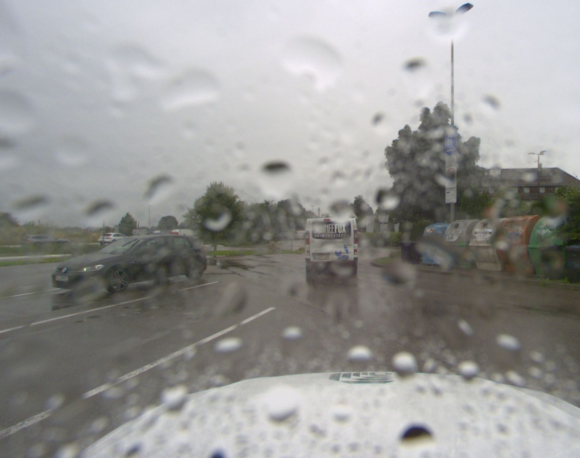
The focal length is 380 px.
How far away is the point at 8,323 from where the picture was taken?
767 centimetres

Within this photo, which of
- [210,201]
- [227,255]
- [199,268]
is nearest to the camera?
[199,268]

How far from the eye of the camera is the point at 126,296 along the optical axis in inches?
404

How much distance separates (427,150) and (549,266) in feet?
30.4

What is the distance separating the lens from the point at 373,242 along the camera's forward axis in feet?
150

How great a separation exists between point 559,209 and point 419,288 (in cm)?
439

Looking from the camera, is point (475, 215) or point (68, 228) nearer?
point (475, 215)

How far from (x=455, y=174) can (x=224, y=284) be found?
9955mm

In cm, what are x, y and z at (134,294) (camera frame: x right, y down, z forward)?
(-381, 163, 1060)

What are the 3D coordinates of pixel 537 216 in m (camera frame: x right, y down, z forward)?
(7.48, -0.37, 10.38)

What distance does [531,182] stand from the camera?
56041mm

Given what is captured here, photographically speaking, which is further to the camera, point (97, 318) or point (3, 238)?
point (3, 238)

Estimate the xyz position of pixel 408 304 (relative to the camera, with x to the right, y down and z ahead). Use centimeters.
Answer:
(240, 148, 730)

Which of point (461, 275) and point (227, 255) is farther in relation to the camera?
point (227, 255)

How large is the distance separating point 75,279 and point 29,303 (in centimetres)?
106

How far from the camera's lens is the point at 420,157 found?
63.1ft

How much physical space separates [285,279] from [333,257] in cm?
184

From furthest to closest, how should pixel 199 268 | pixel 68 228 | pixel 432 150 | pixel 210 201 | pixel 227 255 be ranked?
pixel 68 228
pixel 210 201
pixel 227 255
pixel 432 150
pixel 199 268

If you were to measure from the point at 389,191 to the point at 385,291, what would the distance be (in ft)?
35.3

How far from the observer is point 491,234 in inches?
443

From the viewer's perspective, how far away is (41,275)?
52.1ft

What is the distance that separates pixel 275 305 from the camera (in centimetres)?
789

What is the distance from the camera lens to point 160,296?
9.85 meters
